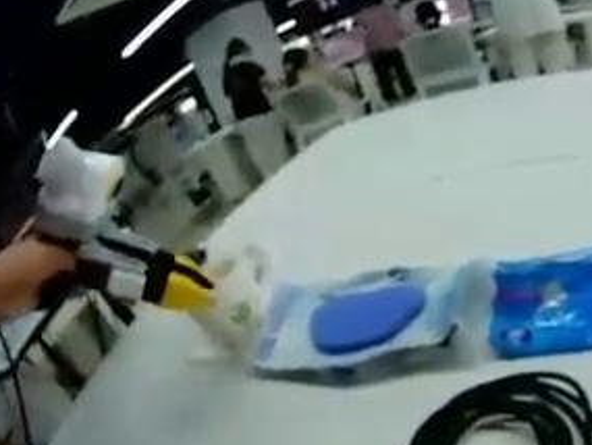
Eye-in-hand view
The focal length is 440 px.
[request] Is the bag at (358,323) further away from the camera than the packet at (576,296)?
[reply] yep
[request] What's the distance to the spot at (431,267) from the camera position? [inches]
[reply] 15.1 inches or so.
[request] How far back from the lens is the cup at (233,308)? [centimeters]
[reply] Close to 42.1 centimeters.
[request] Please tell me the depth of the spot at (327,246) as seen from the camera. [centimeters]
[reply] Its depth is about 56.2 centimeters.
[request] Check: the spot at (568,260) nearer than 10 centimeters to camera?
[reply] nope
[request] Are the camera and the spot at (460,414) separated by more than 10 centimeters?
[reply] yep
